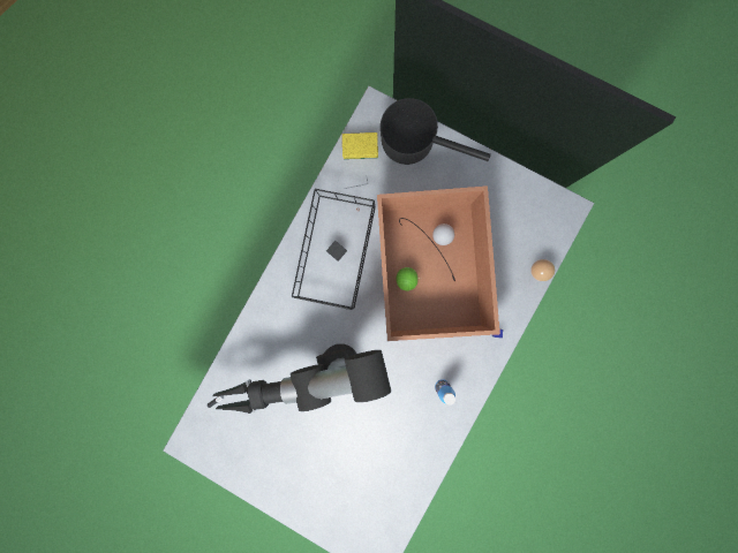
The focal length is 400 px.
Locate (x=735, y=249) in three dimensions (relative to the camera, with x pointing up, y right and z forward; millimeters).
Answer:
(125, 1687, 1848)

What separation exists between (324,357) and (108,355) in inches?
57.34

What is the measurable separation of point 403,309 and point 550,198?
572 millimetres

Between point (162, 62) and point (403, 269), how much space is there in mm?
1759

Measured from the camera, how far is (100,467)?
76.14 inches

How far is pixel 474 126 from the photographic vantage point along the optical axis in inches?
62.14

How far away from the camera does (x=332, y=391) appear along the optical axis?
3.129 ft

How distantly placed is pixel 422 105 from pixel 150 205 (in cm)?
148.1

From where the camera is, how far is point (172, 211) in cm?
198.0

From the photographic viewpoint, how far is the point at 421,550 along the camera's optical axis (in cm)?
184.7

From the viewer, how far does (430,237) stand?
1.251 metres

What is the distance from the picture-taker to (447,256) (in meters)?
1.246

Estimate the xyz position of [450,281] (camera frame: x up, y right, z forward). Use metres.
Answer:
(-0.016, 0.252, 1.242)

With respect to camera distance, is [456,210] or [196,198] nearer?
[456,210]

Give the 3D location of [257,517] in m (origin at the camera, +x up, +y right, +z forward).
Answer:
(-1.137, -0.524, 1.888)

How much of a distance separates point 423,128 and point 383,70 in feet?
2.912

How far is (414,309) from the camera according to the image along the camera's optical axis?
48.94 inches

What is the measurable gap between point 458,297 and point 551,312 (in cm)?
86.3

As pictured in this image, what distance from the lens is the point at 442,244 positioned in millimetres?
1212

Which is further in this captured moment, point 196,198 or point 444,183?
point 196,198
